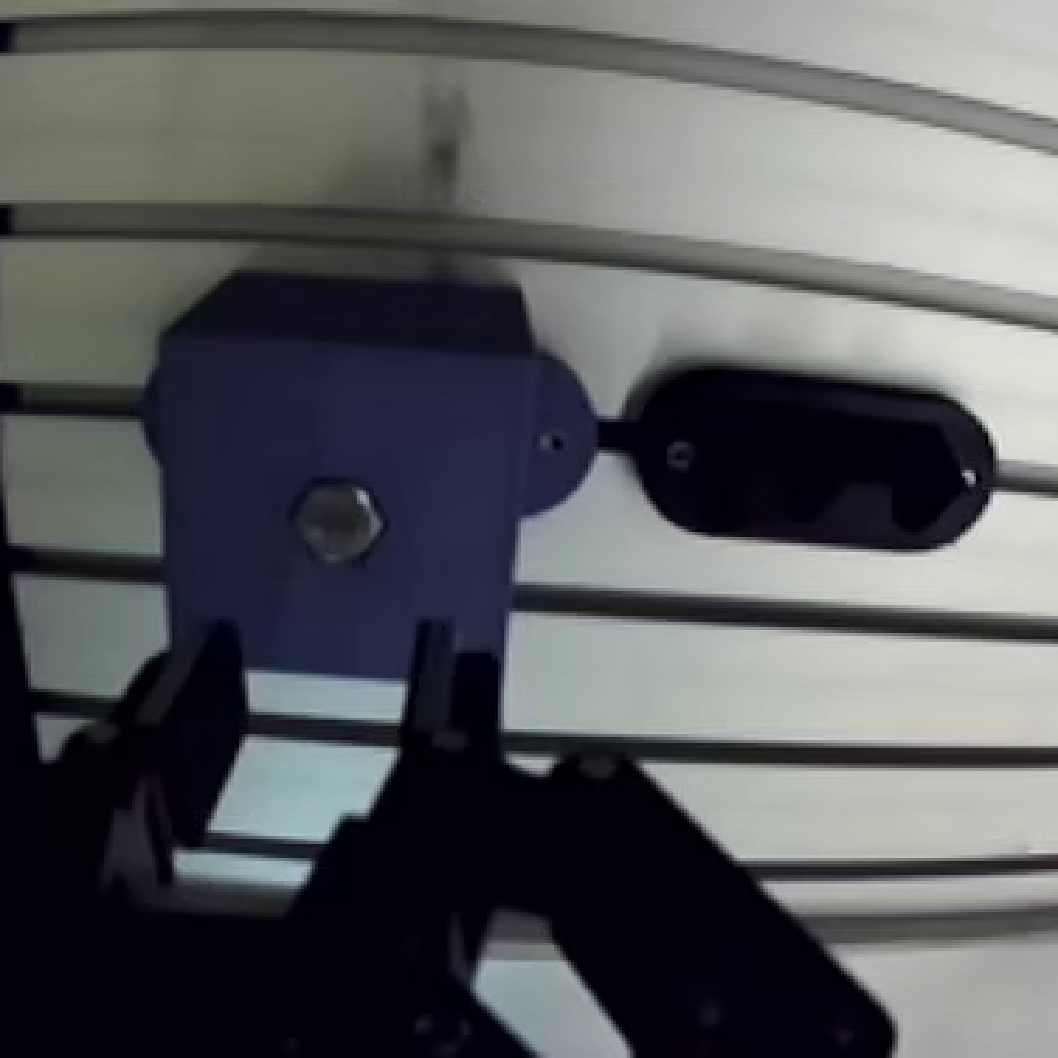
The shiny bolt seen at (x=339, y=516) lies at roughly 215 millimetres from the camera.
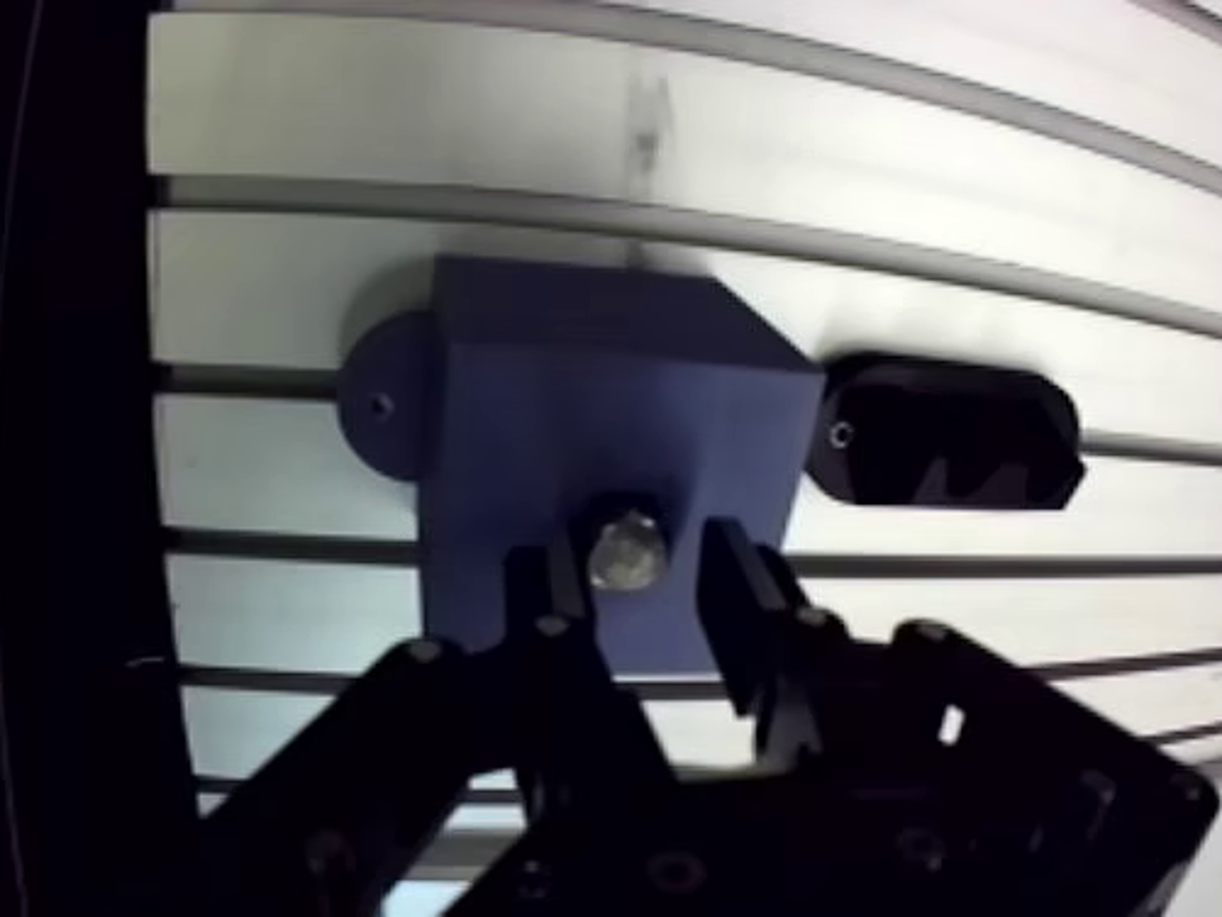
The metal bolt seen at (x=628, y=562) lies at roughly 178 millimetres from the camera.
